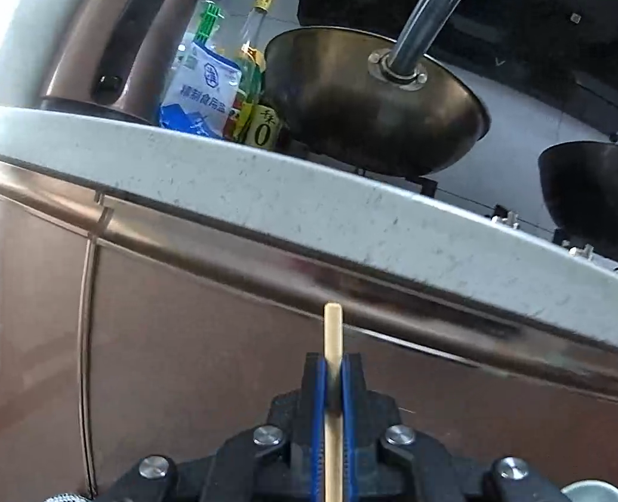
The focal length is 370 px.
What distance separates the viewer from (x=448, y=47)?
2.196ft

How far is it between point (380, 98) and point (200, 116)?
25.5cm

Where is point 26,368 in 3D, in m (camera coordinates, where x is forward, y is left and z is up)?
(0.265, 0.278, -0.109)

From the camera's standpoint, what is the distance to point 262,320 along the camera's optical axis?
0.710 feet

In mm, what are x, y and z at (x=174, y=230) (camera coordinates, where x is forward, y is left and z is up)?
(220, 85, 13)

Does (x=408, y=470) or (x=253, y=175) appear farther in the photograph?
(x=253, y=175)

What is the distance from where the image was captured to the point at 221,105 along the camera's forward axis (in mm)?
501

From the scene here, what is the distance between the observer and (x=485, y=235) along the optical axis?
0.184 meters

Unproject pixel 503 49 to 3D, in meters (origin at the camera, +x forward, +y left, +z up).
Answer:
(0.625, -0.409, 0.443)

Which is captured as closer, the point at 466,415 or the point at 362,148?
the point at 466,415

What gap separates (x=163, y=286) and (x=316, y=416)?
0.172 metres

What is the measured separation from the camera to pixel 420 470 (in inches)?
2.51

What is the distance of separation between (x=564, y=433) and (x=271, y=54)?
19.84 inches

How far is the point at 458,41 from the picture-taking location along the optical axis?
0.651m

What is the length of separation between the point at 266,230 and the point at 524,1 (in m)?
0.744

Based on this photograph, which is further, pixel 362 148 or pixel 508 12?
pixel 508 12

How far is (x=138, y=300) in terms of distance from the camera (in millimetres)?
231

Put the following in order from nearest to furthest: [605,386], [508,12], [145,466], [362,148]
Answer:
[145,466], [605,386], [362,148], [508,12]

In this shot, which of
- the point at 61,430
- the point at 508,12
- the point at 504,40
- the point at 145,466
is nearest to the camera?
the point at 145,466

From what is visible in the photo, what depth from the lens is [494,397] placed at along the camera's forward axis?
0.197 m

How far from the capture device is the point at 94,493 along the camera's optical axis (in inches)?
10.51

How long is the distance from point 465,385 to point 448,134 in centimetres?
32.1

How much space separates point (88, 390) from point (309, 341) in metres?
0.200
